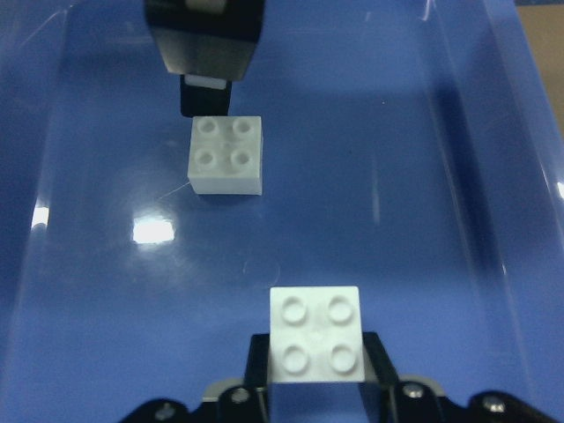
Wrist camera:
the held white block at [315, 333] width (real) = 3.1 centimetres.
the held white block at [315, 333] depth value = 13.9 centimetres.
